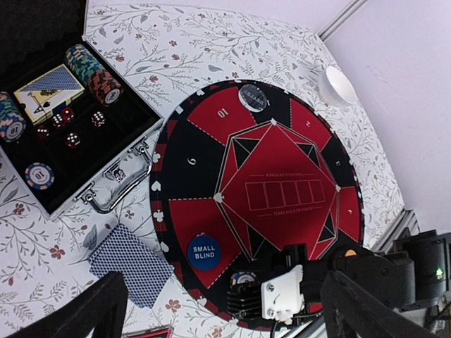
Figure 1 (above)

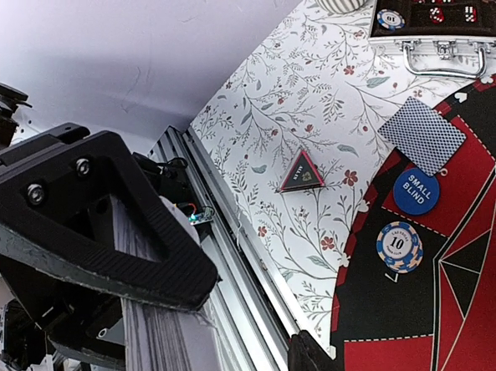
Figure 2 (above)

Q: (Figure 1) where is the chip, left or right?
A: left
